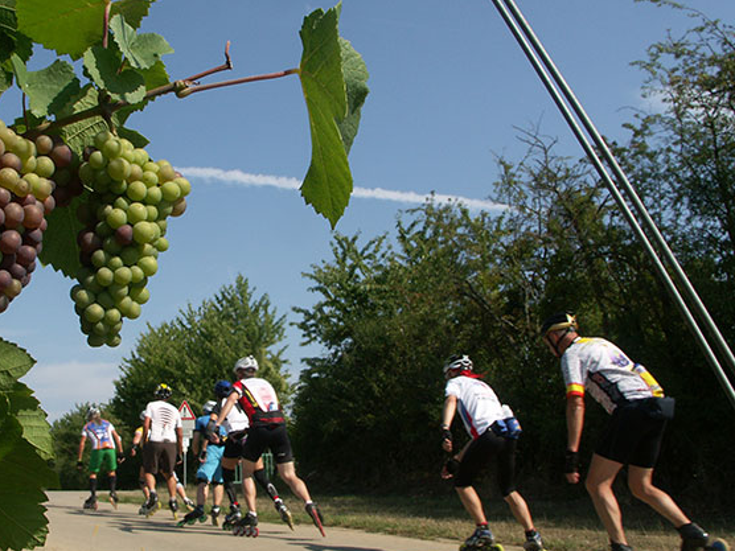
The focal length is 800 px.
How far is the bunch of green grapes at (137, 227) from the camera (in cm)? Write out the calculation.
Edge pixels: (167, 161), (90, 345)
Actual span ≈ 19.7 cm
Apparent span = √((167 − 90)² + (345 − 161)²) = 199 px
Depth = focal length × actual span / apparent span = 800 × 19.7 / 199 = 79.2 cm
